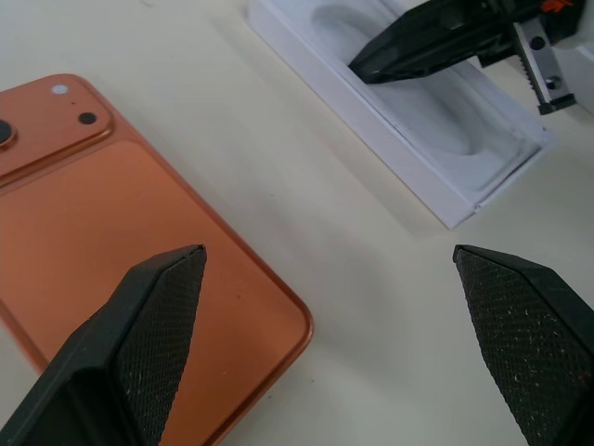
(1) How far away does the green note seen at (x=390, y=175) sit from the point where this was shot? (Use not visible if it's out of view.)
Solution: not visible
(2) I want to know how far the spot at (x=67, y=79) is from the camera.
Solution: About 16.4 cm
(3) Do you have the box in sight? (Y/N)
Solution: Y
